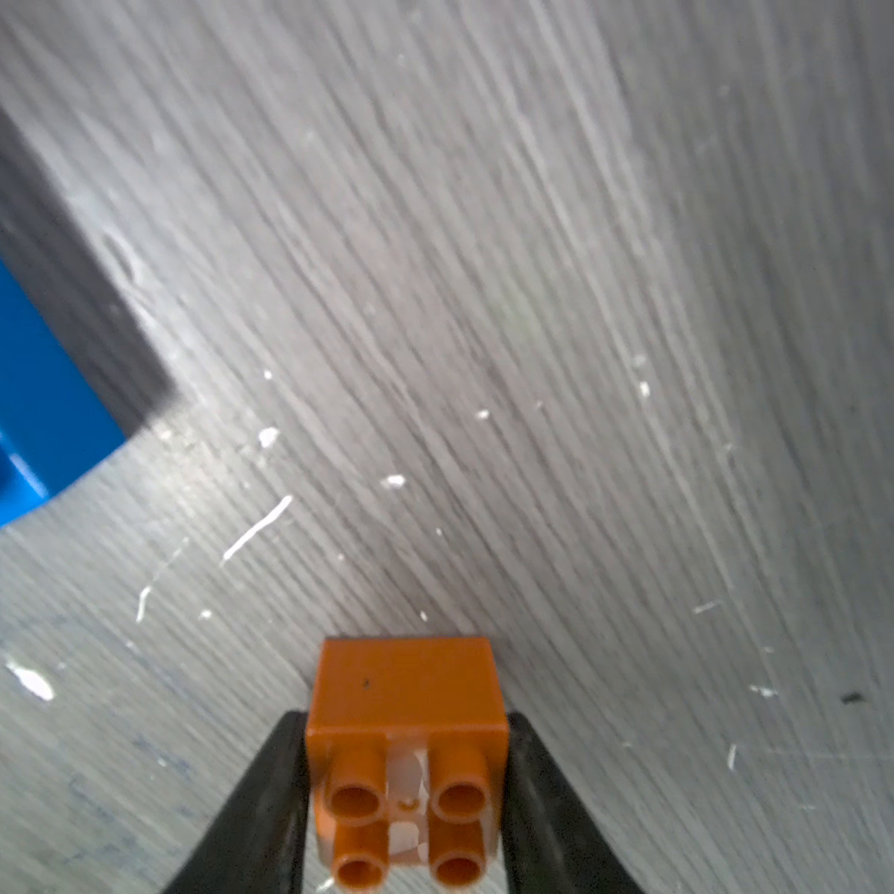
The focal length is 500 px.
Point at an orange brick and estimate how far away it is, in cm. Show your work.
Pixel: (410, 712)
Edges: (309, 765), (505, 762)
Apparent size = √((505 - 309)² + (765 - 762)²) = 196 px
True size ≈ 3.1 cm
Depth = focal length · true size / apparent size = 500 · 3.1 / 196 = 7.9 cm
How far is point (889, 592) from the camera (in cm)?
9.0
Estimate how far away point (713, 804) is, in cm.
10.9
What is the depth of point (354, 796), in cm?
7.9
